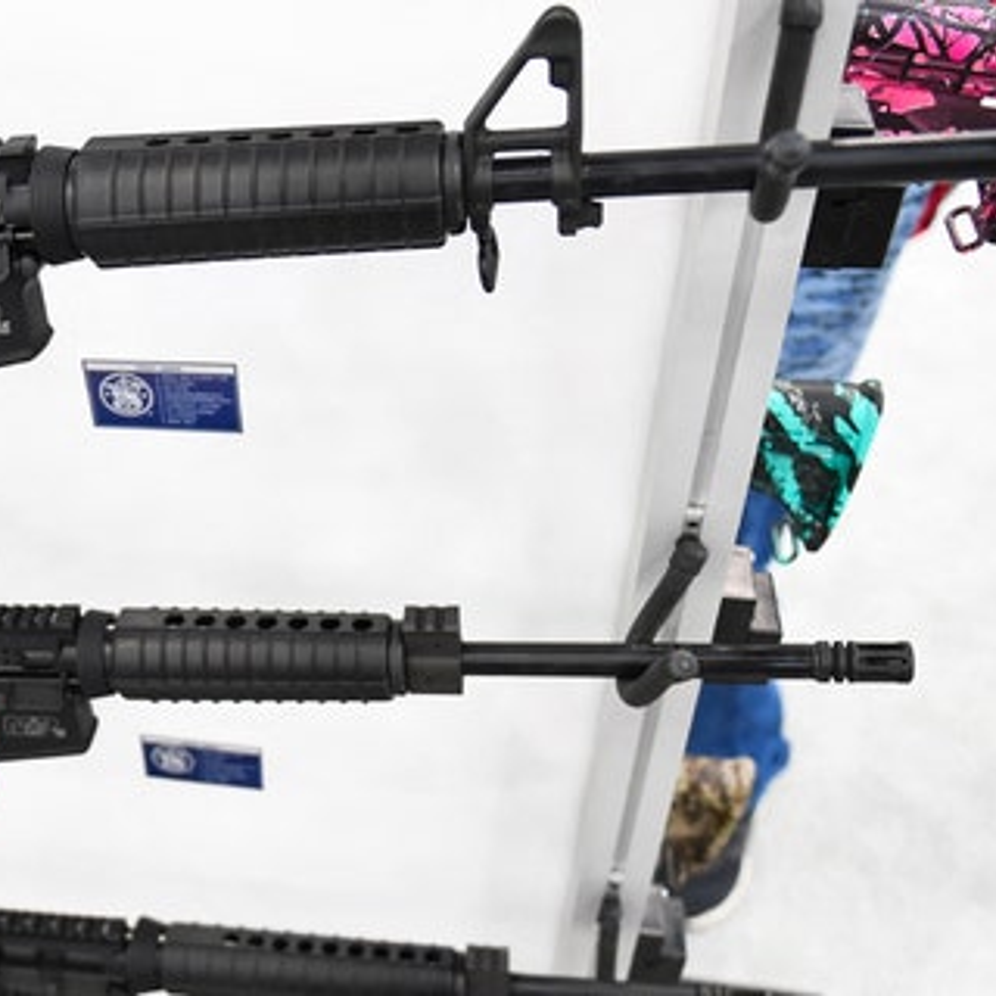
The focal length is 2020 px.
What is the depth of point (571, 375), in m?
1.074
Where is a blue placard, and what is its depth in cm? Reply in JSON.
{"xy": [163, 396], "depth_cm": 114.3}
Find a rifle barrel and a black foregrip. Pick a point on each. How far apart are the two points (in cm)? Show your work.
Rifle barrel: at (854, 163), depth ≈ 84.2 cm
Black foregrip: at (263, 194), depth ≈ 89.3 cm
Gap across the image ≈ 24.5 cm
Depth gap = 89.3 − 84.2 = 5.1 cm
Total distance = √(gap across the image² + depth gap²) = √(24.5² + 5.1²) = 25.0 cm
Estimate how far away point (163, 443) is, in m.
1.162
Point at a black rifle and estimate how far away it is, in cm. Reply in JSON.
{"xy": [48, 661], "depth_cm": 110.6}
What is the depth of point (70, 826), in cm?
142.4
